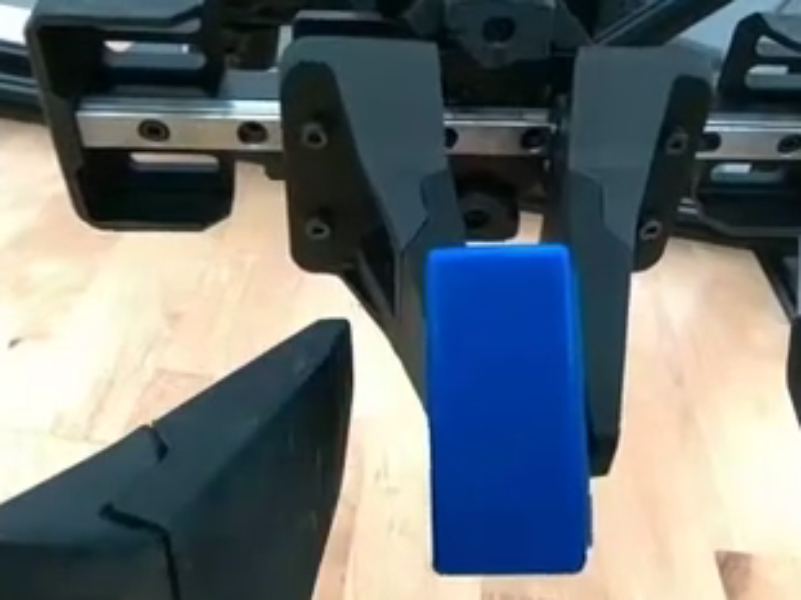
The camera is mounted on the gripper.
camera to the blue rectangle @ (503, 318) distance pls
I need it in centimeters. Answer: 10.6 cm
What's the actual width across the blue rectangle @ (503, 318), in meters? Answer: 0.020 m
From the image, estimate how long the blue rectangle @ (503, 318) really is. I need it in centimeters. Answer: 4.0 cm
